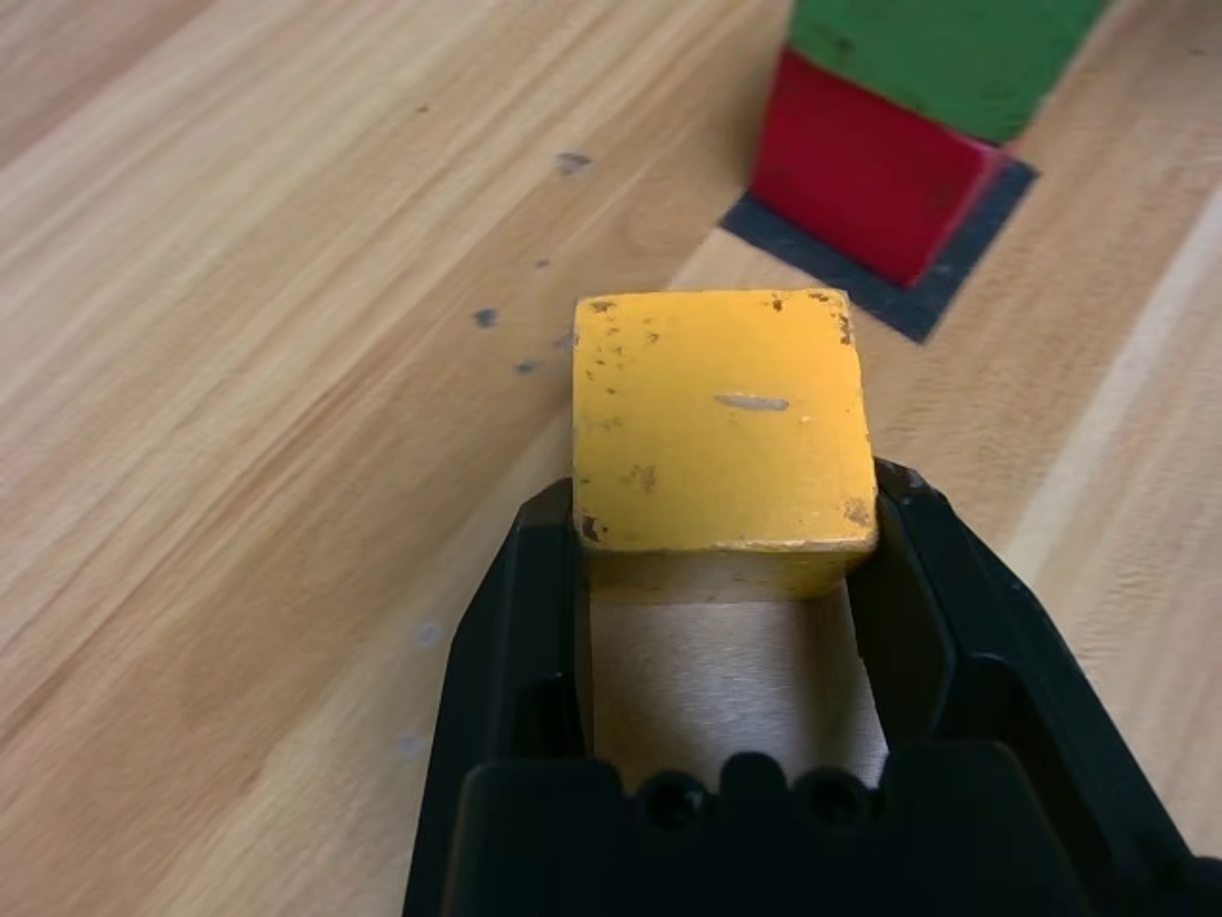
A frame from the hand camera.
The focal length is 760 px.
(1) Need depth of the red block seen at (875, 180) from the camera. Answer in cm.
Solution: 13.7 cm
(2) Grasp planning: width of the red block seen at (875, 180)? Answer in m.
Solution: 0.041 m
